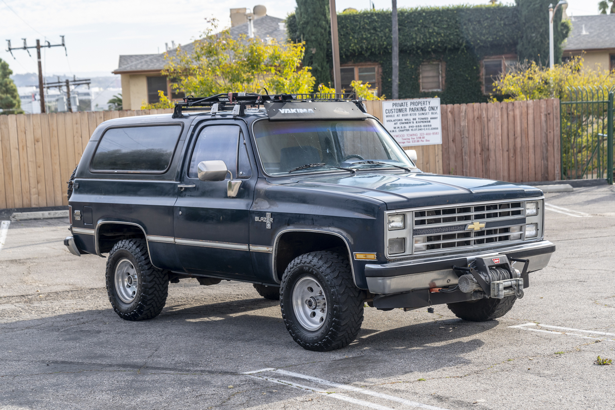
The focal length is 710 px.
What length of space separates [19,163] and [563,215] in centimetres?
1286

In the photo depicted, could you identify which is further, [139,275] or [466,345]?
[139,275]

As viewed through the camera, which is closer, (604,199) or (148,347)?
(148,347)

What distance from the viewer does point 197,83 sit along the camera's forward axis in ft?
62.1

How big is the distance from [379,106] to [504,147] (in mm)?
4133

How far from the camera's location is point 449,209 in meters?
5.84

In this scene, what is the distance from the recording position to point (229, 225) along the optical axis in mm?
6637

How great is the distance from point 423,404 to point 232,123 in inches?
134

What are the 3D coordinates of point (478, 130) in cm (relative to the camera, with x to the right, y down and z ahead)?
(482, -209, 1997)

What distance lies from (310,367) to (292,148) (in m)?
2.17

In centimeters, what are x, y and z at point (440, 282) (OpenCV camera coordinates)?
(107, 62, 569)

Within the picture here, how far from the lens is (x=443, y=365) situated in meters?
5.51

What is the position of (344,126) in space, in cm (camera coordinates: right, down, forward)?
(37, -79, 716)

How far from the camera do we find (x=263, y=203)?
6.35 metres

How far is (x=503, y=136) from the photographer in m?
20.0

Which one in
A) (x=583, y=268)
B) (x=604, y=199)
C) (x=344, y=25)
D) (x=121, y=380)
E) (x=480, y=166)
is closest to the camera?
(x=121, y=380)

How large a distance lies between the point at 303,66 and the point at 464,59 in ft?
24.8

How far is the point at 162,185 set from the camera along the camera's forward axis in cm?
733

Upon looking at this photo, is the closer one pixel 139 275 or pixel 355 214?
pixel 355 214

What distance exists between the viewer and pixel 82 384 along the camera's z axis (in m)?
5.38

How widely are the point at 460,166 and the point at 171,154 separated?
14.1 m

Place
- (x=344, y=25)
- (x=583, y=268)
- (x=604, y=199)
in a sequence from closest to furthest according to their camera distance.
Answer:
1. (x=583, y=268)
2. (x=604, y=199)
3. (x=344, y=25)

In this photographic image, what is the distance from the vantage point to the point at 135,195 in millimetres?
7605
